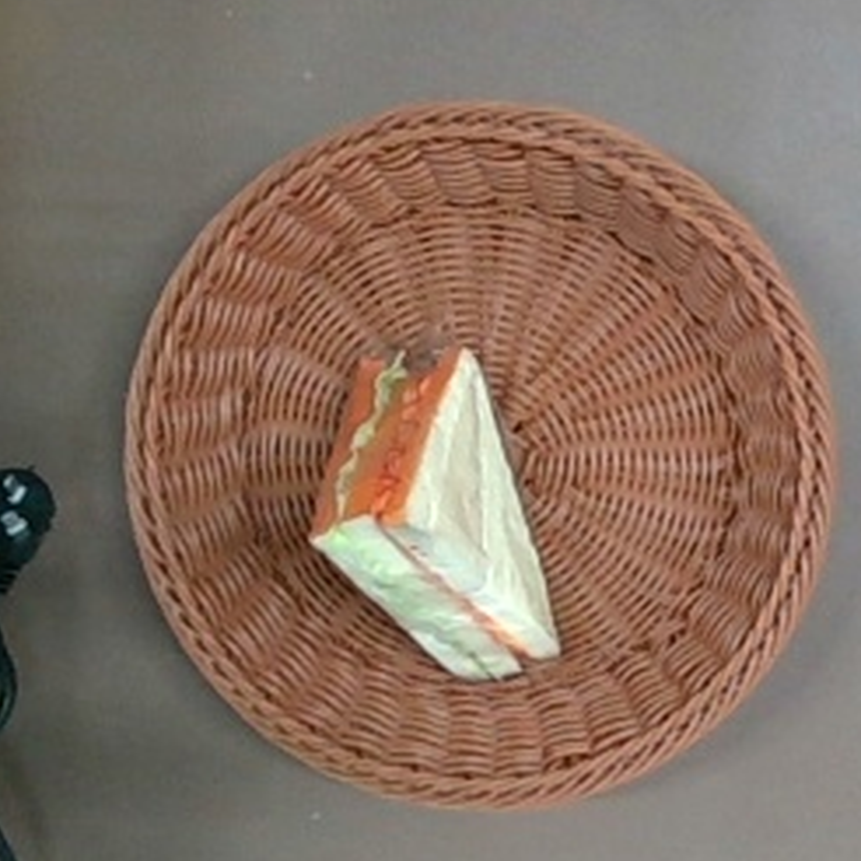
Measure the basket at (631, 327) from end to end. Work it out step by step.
True size ≈ 28.9 cm
Edges: (127, 456), (831, 456)
Apparent size = 831 - 127 = 704 px
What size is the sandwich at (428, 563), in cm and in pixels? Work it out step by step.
True size ≈ 14.3 cm
Edges: (370, 358), (461, 678)
Apparent size = √((461 - 370)² + (678 - 358)²) = 333 px
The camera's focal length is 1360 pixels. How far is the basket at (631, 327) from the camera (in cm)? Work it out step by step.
Depth = focal length · true size / apparent size = 1360 · 28.9 / 704 = 55.8 cm
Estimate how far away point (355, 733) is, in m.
0.590
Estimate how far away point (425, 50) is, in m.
0.583
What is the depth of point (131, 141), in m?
0.588
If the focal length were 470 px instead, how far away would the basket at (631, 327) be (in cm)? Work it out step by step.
Depth = focal length · true size / apparent size = 470 · 28.9 / 704 = 19.3 cm
